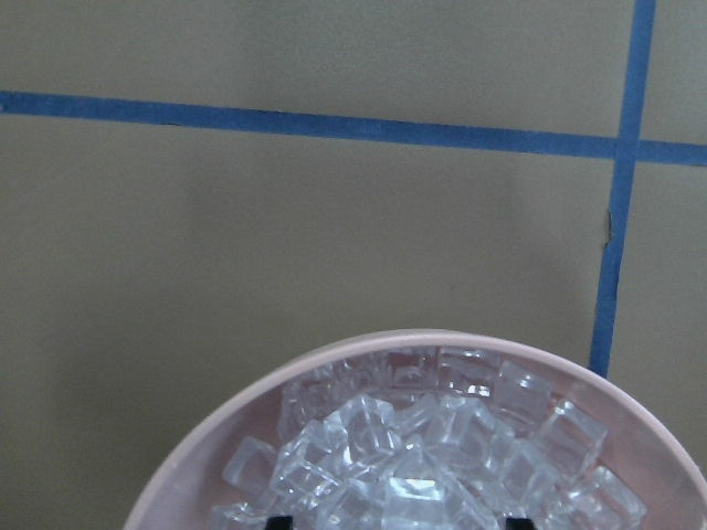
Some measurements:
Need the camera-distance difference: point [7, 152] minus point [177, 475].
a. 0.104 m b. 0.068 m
b.
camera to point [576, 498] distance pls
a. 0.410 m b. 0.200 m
b.
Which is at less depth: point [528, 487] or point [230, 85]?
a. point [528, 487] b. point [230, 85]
a.
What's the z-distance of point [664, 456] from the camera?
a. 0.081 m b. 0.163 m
b.
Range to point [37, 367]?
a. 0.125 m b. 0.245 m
b.
